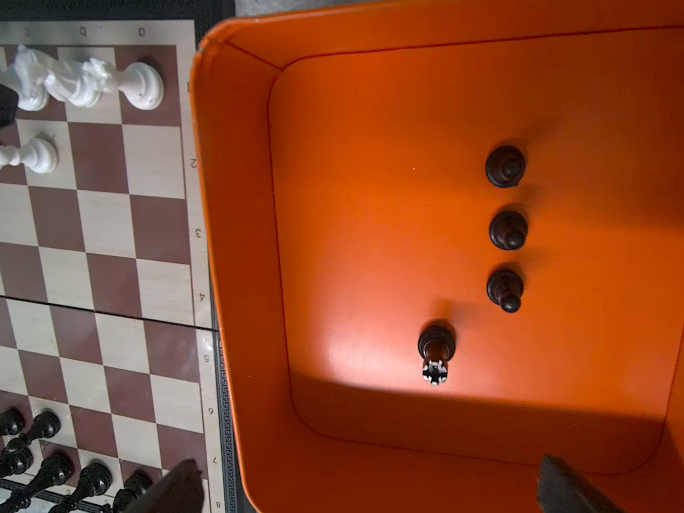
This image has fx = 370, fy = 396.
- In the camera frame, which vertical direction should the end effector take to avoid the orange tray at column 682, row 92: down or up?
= down
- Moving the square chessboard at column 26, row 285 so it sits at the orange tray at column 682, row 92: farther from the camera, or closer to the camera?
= closer
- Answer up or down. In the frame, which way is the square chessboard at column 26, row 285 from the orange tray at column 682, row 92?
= down
